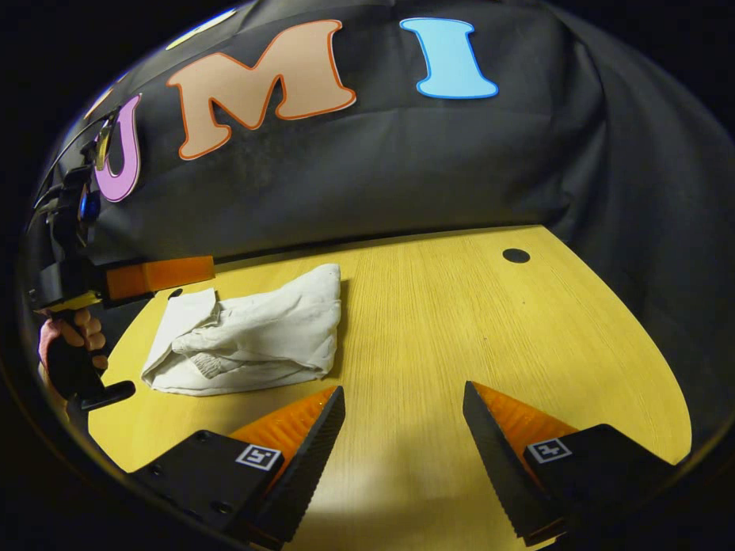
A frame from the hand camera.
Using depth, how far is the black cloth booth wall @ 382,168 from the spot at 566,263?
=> 39.7 cm.
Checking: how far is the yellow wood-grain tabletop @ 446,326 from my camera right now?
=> 30.7 cm.
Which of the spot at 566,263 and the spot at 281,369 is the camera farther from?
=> The spot at 566,263.
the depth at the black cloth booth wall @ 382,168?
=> 44.1 cm.
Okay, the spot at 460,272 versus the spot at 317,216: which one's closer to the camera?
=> The spot at 460,272.
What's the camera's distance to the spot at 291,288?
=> 39.0 cm.
